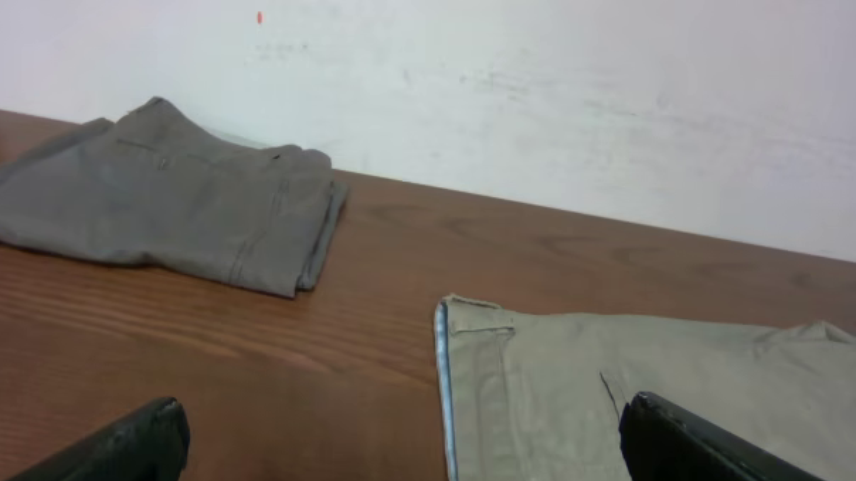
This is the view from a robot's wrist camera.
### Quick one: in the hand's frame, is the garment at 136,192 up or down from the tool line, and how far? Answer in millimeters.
The gripper should go 61mm down.

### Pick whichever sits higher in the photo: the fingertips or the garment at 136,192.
In the photo, the garment at 136,192 appears higher than the fingertips.

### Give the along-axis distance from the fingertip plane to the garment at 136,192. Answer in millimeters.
334mm in the pointing direction.

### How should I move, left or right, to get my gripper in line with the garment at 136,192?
I'd say left.

